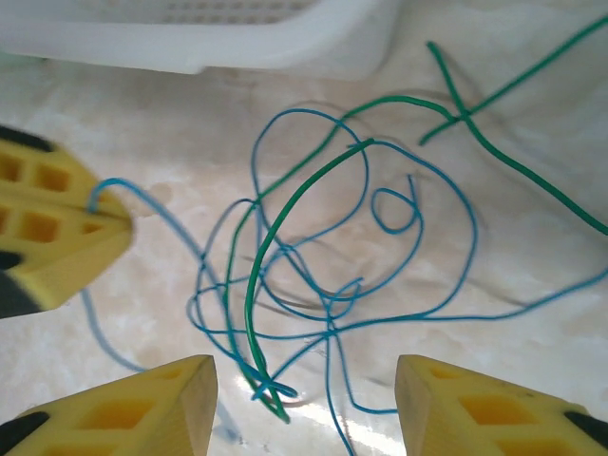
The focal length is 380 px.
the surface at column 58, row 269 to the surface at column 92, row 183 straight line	3.3 centimeters
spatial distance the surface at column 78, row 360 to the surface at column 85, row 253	23.5 centimeters
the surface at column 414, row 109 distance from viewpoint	19.6 centimeters
